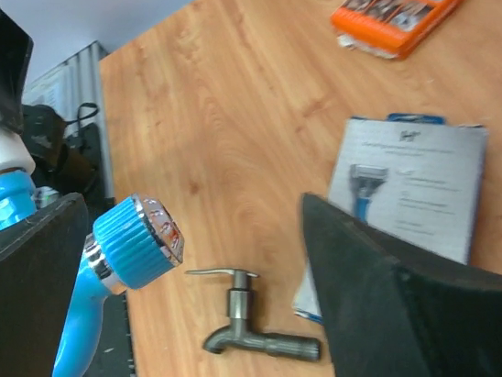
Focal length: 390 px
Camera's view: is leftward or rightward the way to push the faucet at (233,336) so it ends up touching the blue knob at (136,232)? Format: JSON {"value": "leftward"}
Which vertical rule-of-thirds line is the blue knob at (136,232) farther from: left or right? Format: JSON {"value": "right"}
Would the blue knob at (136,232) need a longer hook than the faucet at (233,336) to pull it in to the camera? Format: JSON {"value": "no"}
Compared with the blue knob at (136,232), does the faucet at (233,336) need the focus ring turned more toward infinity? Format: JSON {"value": "yes"}
